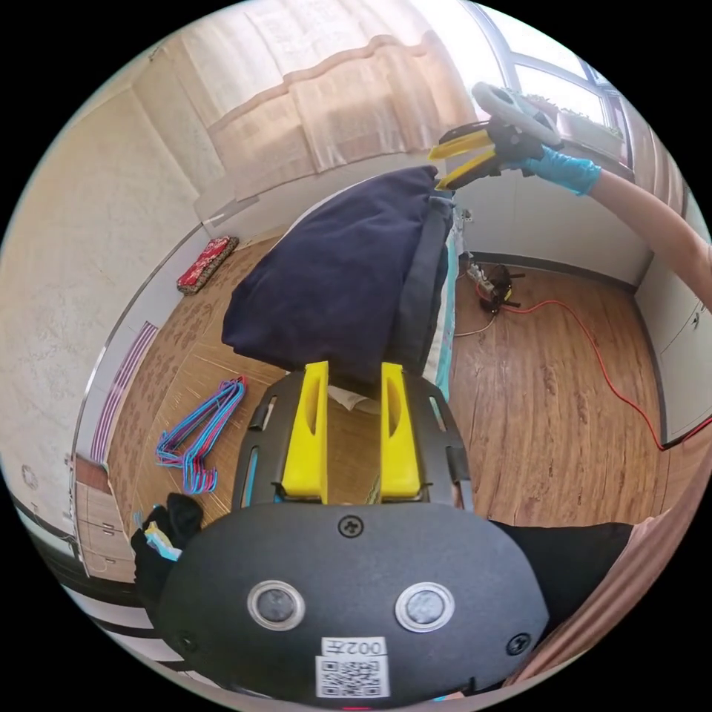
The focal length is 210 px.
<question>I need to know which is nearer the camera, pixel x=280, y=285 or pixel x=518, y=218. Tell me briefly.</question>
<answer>I'd say pixel x=280, y=285.</answer>
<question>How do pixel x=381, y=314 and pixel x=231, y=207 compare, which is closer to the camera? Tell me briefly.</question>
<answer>pixel x=381, y=314</answer>
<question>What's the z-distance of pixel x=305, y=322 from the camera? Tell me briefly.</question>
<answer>Around 22.8 centimetres.</answer>
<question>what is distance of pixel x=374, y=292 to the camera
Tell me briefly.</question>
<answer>The camera is 20.8 centimetres from pixel x=374, y=292.</answer>
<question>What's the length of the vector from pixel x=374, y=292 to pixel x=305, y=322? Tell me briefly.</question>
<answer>approx 8.2 centimetres</answer>
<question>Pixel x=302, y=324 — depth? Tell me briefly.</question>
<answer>Somewhere near 23.0 centimetres.</answer>
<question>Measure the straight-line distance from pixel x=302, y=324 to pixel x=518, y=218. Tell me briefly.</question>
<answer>They're about 142.4 centimetres apart.</answer>
